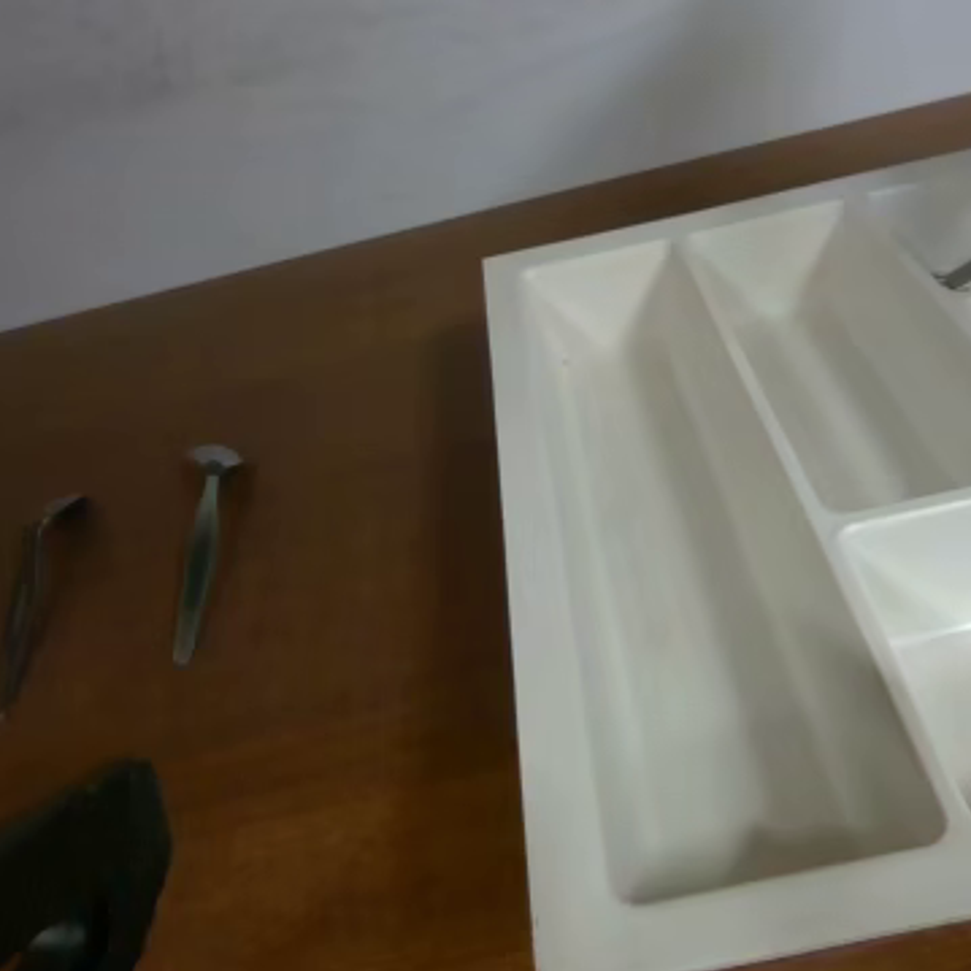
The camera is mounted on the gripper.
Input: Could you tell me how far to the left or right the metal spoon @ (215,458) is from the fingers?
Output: 182 mm to the left
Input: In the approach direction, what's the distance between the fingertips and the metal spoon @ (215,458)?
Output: 318 mm
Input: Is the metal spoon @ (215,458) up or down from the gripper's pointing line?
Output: down
